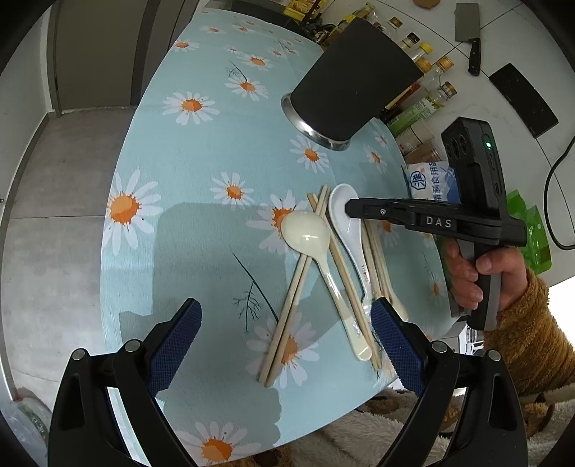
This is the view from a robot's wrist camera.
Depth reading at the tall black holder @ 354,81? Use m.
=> The depth is 0.189 metres.
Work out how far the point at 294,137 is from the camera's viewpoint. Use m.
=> 0.246 metres or so.
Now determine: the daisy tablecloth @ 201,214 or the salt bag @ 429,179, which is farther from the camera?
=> The salt bag, I'd say.
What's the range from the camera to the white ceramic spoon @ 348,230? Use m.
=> Approximately 0.217 metres.
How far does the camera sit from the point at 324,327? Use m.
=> About 0.176 metres.
